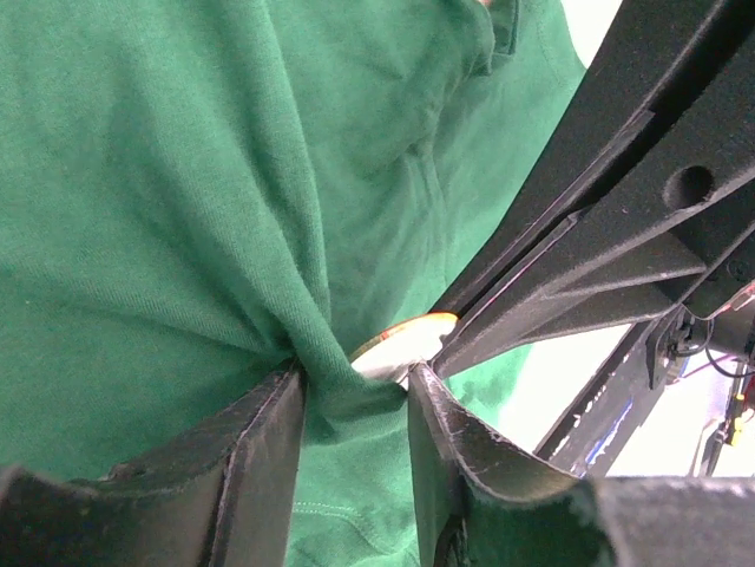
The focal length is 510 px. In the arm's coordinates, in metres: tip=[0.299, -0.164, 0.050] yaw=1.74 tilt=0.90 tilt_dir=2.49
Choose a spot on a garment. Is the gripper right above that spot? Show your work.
Garment: at (196, 186)
Going straight down, the gripper lands at: (356, 369)
Gap right in the picture ≈ -0.035 m
Gap up in the picture ≈ 0.053 m
Picture right, in the arm's axes = (cos(yaw), sin(yaw)) = (cos(1.74), sin(1.74)) = (-0.168, 0.986)
Picture up, in the arm's axes = (-sin(yaw), cos(yaw)) = (-0.986, -0.168)
Move = gap right × picture right + gap up × picture up = -0.035 × (-0.168, 0.986) + 0.053 × (-0.986, -0.168) = (-0.046, -0.043) m
Target = tip + move = (0.299, -0.164) + (-0.046, -0.043) = (0.253, -0.207) m
Distance to move = √((-0.046)² + (-0.043)²) = 0.063 m
Lined up (within 0.02 m)? 0.063 ≥ 0.02, so no
